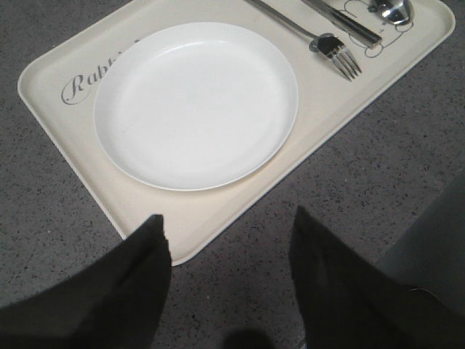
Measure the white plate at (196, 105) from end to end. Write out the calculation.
Physical size ~ 18.4 cm
Endpoints: (94, 106), (297, 106)
Size in pixels = 297 - 94 = 203 px
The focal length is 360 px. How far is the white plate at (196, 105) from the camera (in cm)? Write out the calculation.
Distance from the camera = focal length * physical size / size in pixels = 360 * 18.4 / 203 = 32.6 cm
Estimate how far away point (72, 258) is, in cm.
28.3
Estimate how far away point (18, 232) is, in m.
0.297
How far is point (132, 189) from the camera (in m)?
0.305
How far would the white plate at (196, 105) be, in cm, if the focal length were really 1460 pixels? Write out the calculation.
Distance from the camera = focal length * physical size / size in pixels = 1460 * 18.4 / 203 = 132.3 cm
